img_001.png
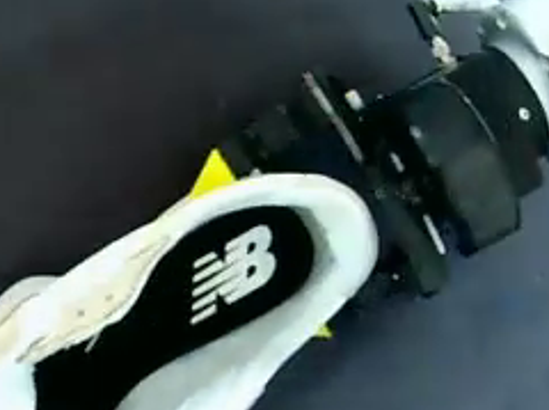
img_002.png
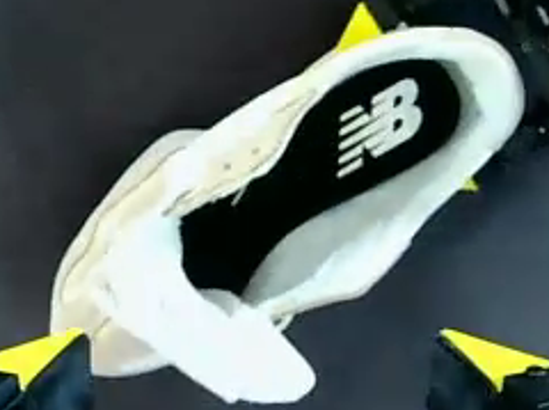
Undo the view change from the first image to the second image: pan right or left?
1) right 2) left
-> 1
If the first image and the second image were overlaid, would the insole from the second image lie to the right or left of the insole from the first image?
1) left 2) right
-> 2
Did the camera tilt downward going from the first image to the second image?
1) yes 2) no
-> 1
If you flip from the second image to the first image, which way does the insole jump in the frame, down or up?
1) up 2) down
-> 2
